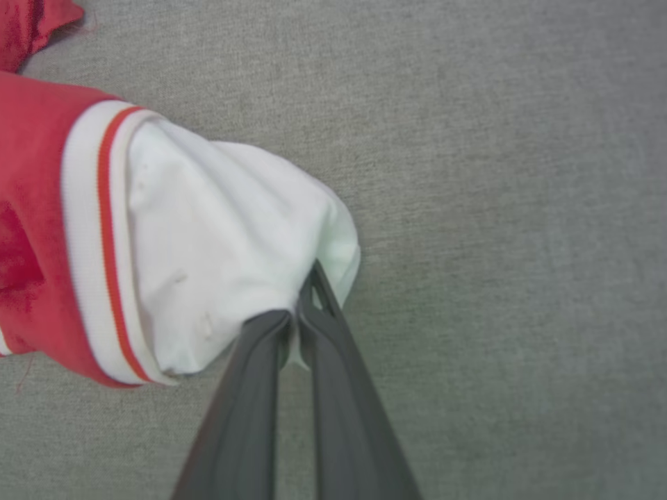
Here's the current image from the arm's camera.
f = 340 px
- Between the point at (101, 360) and the point at (598, 74), what's the distance, in centimeters?
- 21.1 centimetres
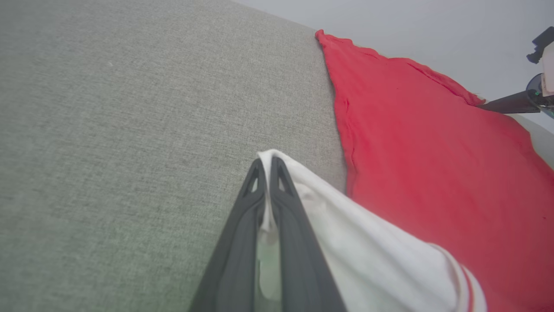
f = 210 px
- Between the point at (54, 259) and the point at (230, 111), what's the distance, in centimeters?
- 13.1 centimetres
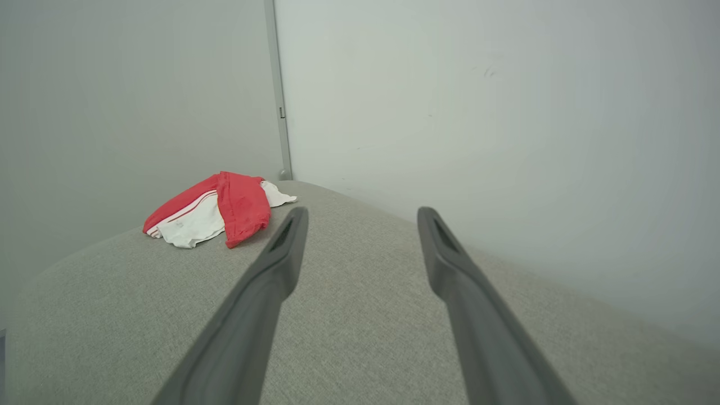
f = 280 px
- Between the point at (613, 195) and the point at (651, 197), what's the distance, in centimeters?
- 4.7 centimetres
